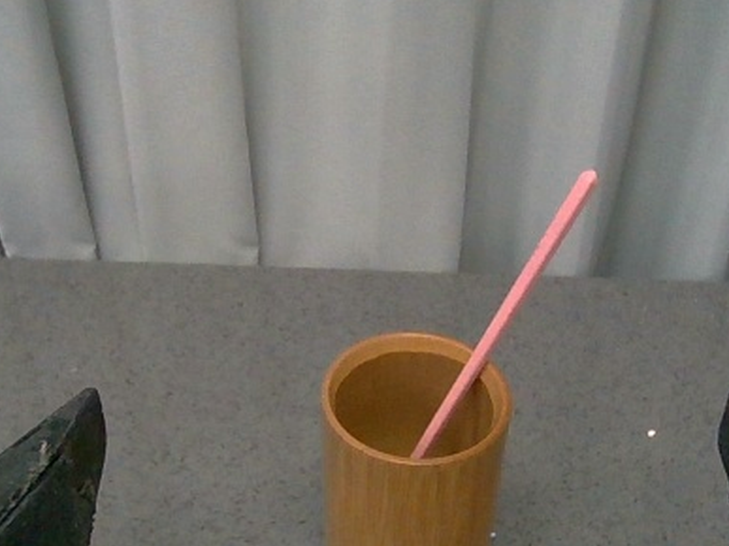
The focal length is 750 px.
**Question:** Sideways move to line up with the pink chopstick, please. Round it.
**Answer:** 4 inches to the right

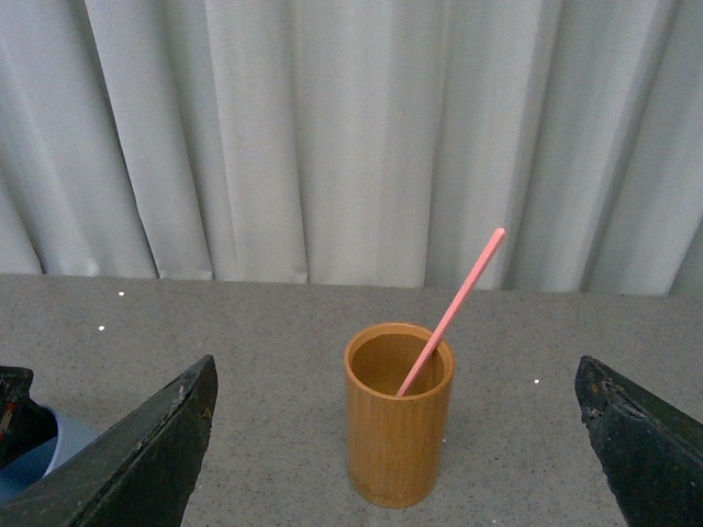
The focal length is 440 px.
**Question:** Sideways move to line up with the pink chopstick, please. Round it.
**Answer:** 4 inches to the right

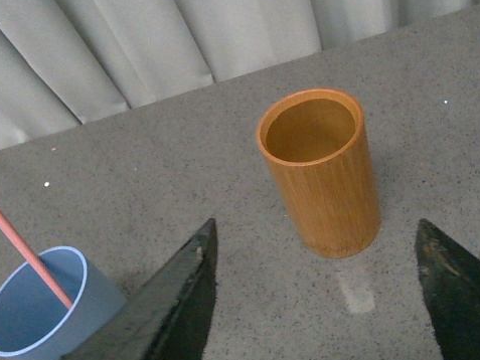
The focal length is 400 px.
**Question:** Sideways move to line up with the pink chopstick, please. Round it.
**Answer:** 7 inches to the left

